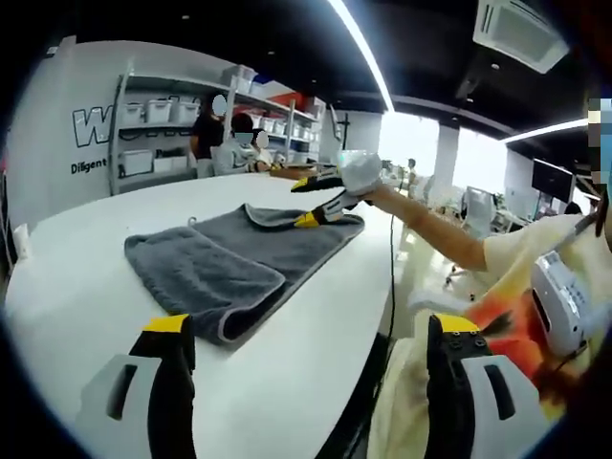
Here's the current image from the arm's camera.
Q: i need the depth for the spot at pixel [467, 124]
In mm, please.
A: Depth: 3631 millimeters.
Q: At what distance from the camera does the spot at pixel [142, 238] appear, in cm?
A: The spot at pixel [142, 238] sits about 31.2 centimeters away.
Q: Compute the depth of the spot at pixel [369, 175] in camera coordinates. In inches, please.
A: Roughly 12.6 inches.
